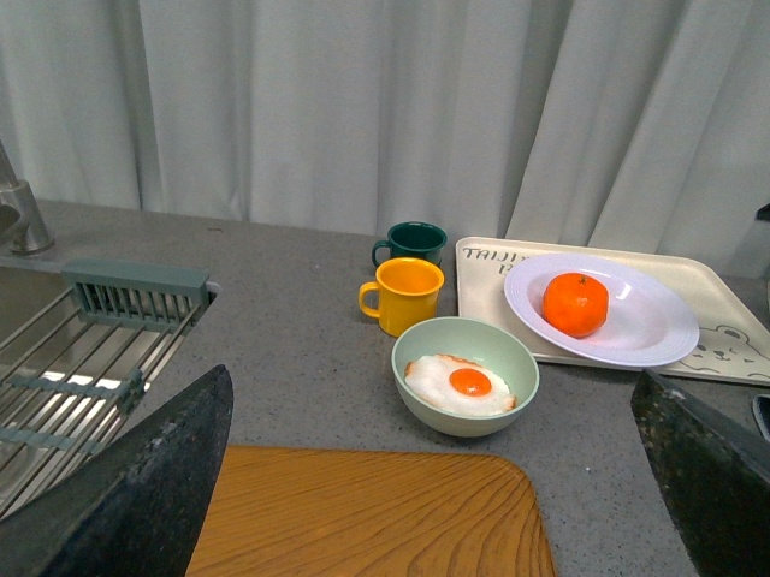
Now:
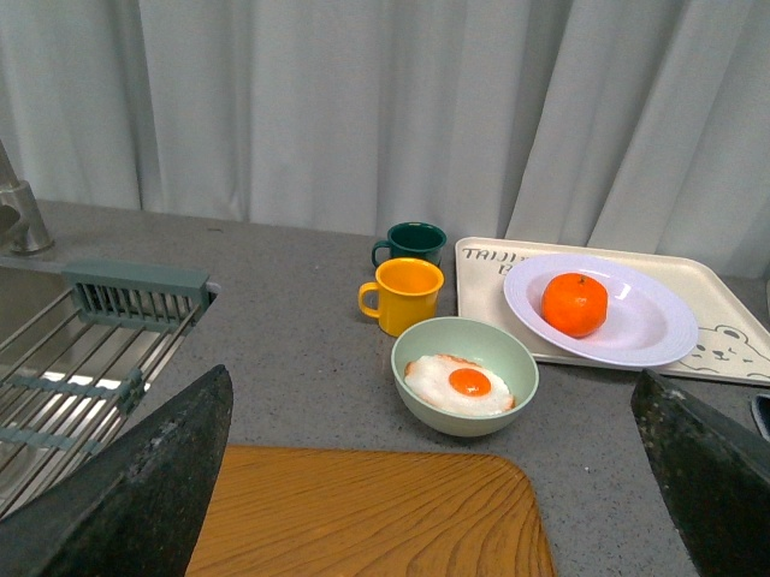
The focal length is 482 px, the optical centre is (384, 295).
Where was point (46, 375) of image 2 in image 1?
[45, 375]
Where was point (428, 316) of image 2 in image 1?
[429, 316]
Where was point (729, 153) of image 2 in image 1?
[730, 153]
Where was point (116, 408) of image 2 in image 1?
[115, 408]
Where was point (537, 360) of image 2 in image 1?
[537, 360]
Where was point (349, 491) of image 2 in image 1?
[349, 491]
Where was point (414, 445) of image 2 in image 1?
[415, 445]
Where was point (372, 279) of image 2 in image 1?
[372, 279]
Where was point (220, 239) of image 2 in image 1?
[220, 239]
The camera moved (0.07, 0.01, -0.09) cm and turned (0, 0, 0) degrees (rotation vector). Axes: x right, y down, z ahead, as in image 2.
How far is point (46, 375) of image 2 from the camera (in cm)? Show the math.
In image 1: (45, 375)
Lens distortion: small
With the camera's turn undone = (45, 375) rotated by (0, 0, 0) degrees = (45, 375)
Parallax in x = 45 - 46 = -1 px, too small to triangulate
Estimated depth ≈ 56.7 cm
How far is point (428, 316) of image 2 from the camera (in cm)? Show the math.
In image 1: (429, 316)
Lens distortion: small
With the camera's turn undone = (429, 316) rotated by (0, 0, 0) degrees = (429, 316)
Parallax in x = 429 - 428 = 1 px, too small to triangulate
Estimated depth ≈ 53.7 cm
